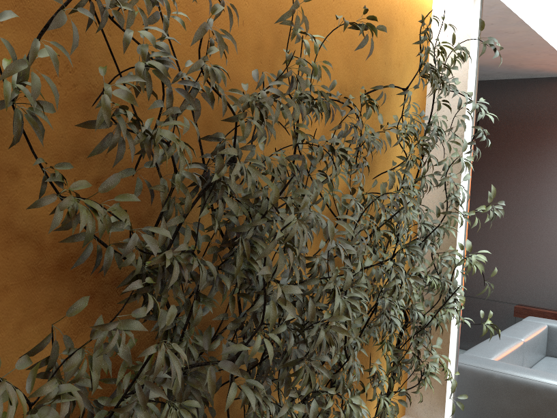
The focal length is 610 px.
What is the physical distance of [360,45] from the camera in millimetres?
2276

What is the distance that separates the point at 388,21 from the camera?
3.13m

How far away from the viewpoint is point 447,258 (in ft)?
10.6

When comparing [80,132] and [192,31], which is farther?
[192,31]

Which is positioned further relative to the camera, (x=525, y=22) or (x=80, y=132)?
(x=525, y=22)

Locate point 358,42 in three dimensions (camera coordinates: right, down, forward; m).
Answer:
(0.39, -0.81, 2.91)

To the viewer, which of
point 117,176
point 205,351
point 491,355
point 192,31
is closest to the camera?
point 117,176

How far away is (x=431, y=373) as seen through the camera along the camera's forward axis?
3044mm

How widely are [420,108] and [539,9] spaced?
5.67 ft

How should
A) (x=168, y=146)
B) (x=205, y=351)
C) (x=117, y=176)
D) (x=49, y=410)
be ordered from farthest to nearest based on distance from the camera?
(x=205, y=351) > (x=168, y=146) > (x=117, y=176) > (x=49, y=410)

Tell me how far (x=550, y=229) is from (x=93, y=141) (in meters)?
5.50

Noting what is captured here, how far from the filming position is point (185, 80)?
1719 mm

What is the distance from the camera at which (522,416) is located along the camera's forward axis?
3675 millimetres

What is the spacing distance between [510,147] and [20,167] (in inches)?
226

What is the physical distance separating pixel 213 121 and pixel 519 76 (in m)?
5.00

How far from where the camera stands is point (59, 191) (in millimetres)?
1715

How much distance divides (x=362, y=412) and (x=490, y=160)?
15.4 ft

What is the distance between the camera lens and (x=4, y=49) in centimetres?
156

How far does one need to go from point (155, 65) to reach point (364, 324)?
4.31 feet

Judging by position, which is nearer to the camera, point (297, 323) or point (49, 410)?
point (49, 410)

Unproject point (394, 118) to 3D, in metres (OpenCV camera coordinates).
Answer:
(0.57, -0.45, 2.96)

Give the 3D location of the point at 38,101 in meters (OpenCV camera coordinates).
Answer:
(-0.59, -0.26, 1.51)

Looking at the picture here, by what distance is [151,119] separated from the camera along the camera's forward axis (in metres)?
1.84
